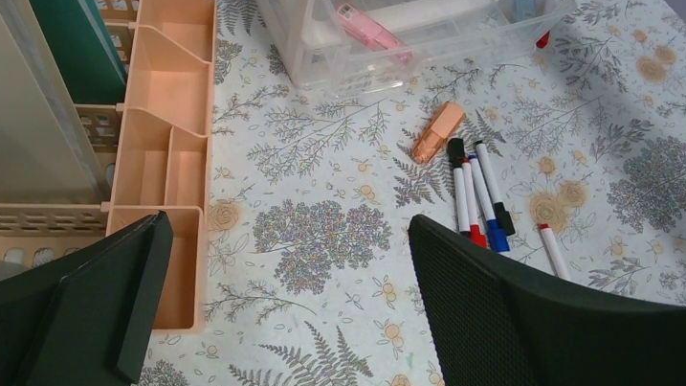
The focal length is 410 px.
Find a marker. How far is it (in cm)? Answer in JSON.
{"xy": [501, 215], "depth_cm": 40.6}
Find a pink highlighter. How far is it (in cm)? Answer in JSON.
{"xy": [361, 26], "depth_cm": 37.7}
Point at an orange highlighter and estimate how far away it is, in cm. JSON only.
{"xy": [448, 119], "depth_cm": 44.1}
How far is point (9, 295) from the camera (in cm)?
7.3
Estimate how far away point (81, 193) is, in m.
0.31
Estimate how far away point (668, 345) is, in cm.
4.8
